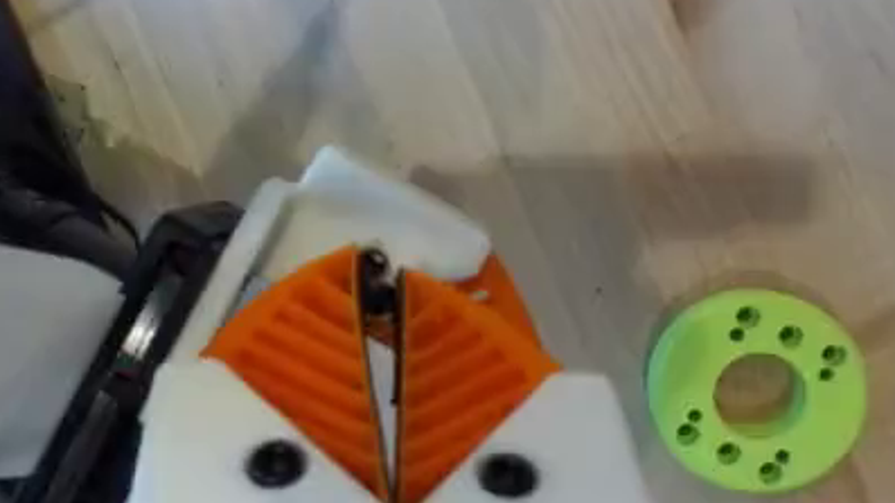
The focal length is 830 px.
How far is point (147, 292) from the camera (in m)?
0.21
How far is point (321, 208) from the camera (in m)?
0.21
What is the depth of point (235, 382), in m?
0.15
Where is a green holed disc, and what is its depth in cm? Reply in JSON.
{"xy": [754, 389], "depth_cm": 37.0}
